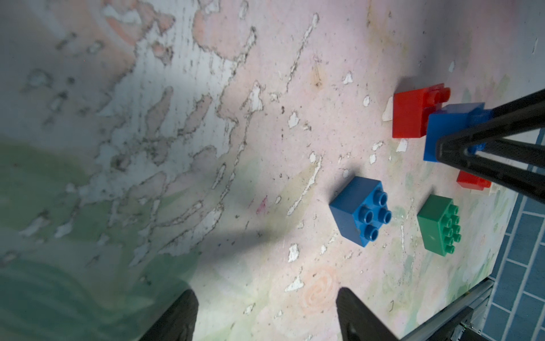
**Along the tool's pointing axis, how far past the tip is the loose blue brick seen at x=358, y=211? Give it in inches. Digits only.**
1.4

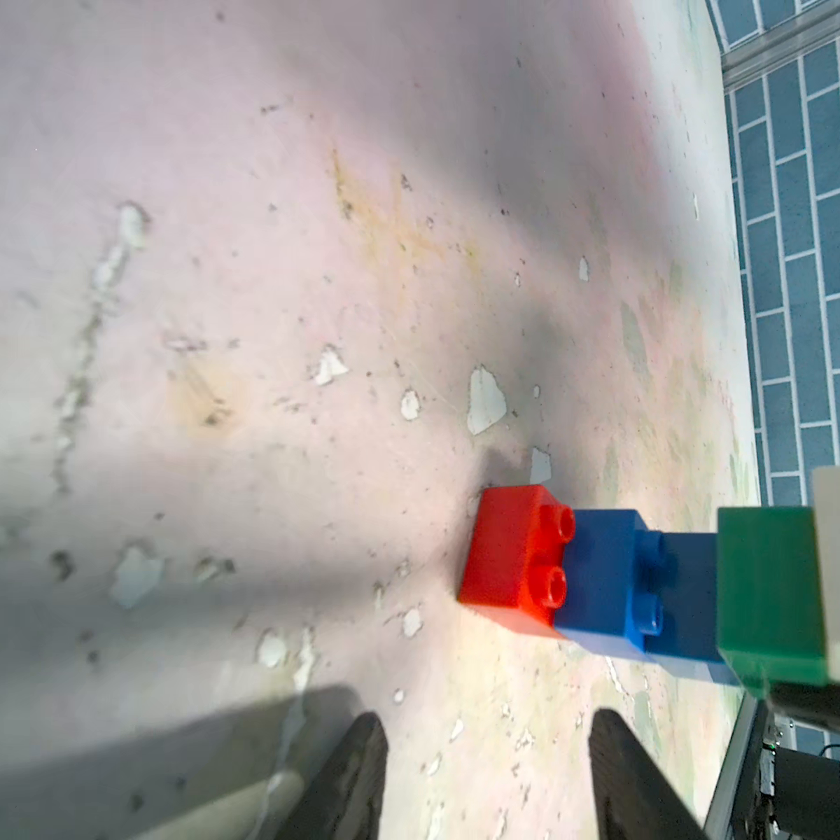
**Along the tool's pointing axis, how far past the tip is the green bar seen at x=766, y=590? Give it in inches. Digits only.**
0.6

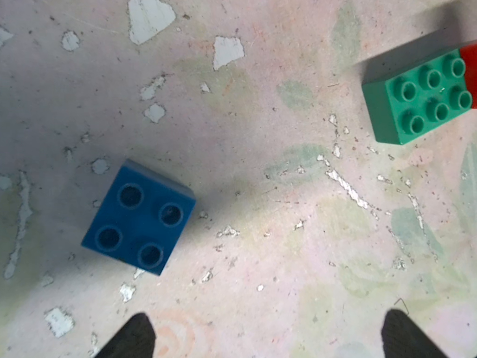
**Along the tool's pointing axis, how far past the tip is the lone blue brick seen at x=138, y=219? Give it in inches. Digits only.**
1.2

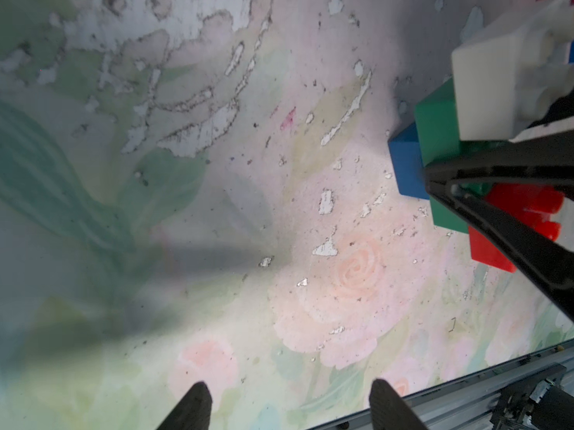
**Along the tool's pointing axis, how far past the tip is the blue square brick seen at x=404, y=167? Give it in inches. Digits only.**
3.1

